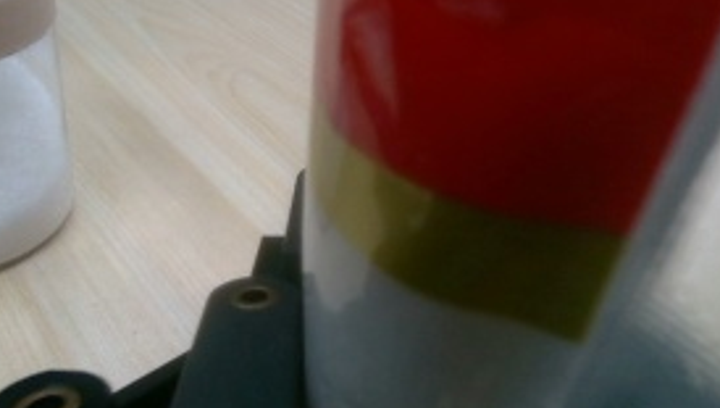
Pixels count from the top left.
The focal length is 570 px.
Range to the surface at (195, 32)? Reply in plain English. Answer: The camera sees the surface at (195, 32) at a depth of 367 millimeters.
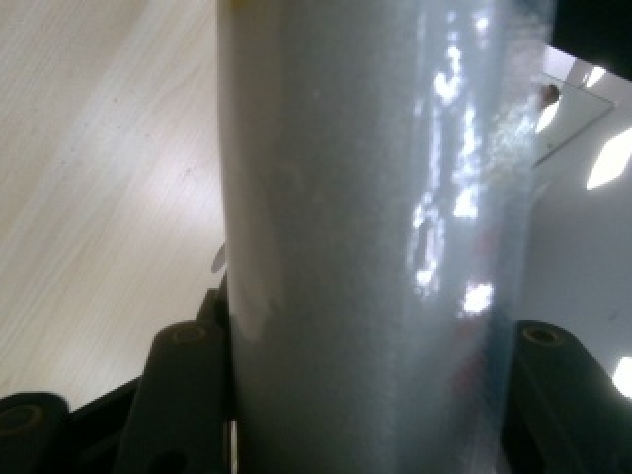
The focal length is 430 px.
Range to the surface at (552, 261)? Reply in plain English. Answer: The camera sees the surface at (552, 261) at a depth of 2614 millimeters.
